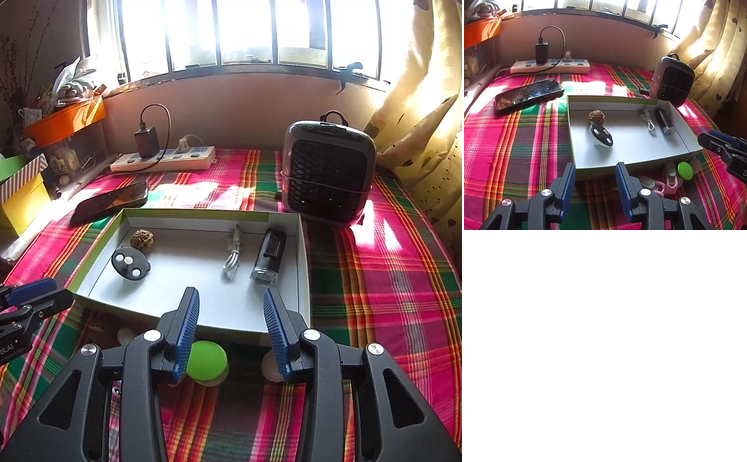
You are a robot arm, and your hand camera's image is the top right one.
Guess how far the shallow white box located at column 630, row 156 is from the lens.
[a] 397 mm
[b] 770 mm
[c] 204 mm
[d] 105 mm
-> [c] 204 mm
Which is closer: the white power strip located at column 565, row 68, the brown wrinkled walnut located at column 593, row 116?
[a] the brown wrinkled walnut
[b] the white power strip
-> [a] the brown wrinkled walnut
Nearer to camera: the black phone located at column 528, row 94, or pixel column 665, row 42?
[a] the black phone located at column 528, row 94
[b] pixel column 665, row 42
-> [a] the black phone located at column 528, row 94
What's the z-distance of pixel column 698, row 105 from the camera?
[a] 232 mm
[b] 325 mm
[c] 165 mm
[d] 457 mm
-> [d] 457 mm
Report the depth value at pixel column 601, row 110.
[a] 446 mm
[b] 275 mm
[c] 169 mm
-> [b] 275 mm
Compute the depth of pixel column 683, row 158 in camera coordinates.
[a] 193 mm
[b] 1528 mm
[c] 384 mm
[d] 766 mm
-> [a] 193 mm
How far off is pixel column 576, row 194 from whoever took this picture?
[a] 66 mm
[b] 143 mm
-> [b] 143 mm
